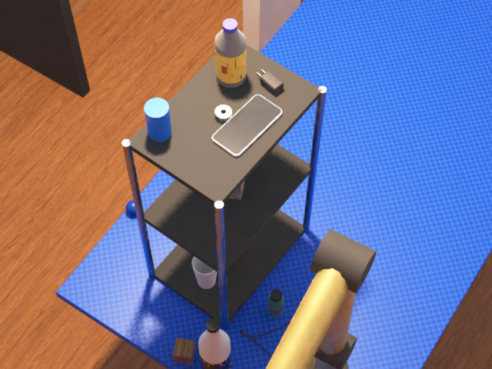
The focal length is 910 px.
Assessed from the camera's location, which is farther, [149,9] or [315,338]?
[149,9]

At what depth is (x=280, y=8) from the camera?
3470 mm

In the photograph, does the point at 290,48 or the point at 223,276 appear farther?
the point at 290,48

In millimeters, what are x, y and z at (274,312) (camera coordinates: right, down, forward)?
(75, 332, 2360)

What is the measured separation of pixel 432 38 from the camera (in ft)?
9.477

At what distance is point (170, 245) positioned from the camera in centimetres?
249.7

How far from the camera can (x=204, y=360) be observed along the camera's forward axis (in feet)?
7.091

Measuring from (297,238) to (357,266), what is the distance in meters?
0.862

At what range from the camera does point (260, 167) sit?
224.4 cm

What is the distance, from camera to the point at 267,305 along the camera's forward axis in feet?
7.743

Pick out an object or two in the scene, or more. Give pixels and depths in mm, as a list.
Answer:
- bottle (214,347): 2111 mm
- cylinder (157,119): 1842 mm

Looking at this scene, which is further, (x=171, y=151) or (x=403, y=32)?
(x=403, y=32)

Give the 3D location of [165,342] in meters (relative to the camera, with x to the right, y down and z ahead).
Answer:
(-0.207, 0.408, 2.349)

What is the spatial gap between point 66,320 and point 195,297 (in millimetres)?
832

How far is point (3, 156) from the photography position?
3.410 meters

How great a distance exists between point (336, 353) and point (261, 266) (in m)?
0.424

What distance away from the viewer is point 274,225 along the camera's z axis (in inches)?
98.87

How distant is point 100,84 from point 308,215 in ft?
4.765
